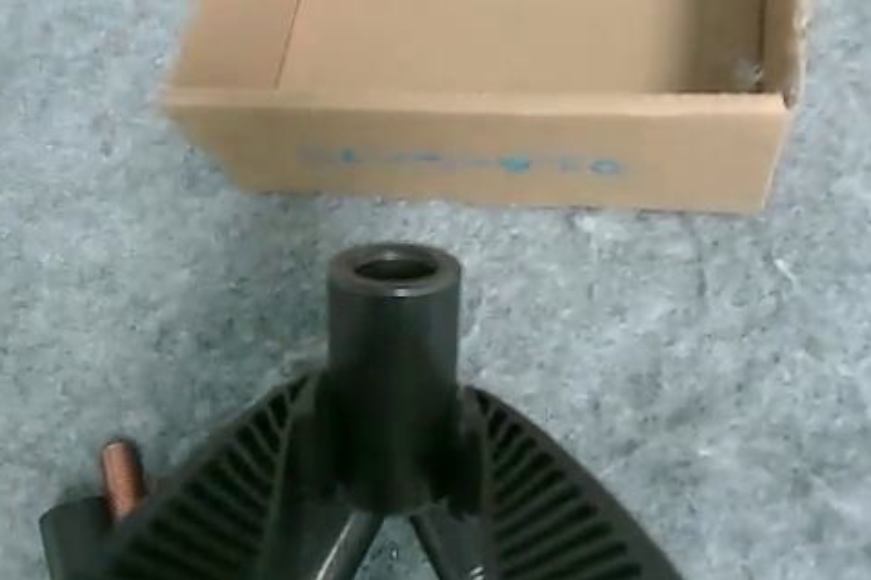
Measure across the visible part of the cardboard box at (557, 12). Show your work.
True span ≈ 15.3 cm
Endpoints: (191, 12), (804, 12)
Apparent span = 804 − 191 = 613 px
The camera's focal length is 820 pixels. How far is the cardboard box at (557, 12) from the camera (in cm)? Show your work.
Distance from the camera = focal length × true span / apparent span = 820 × 15.3 / 613 = 20.5 cm
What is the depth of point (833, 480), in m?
0.18
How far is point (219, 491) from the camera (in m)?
0.10
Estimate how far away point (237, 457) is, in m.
0.10
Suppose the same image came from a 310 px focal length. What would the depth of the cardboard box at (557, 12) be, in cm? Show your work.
Distance from the camera = focal length × true span / apparent span = 310 × 15.3 / 613 = 7.7 cm
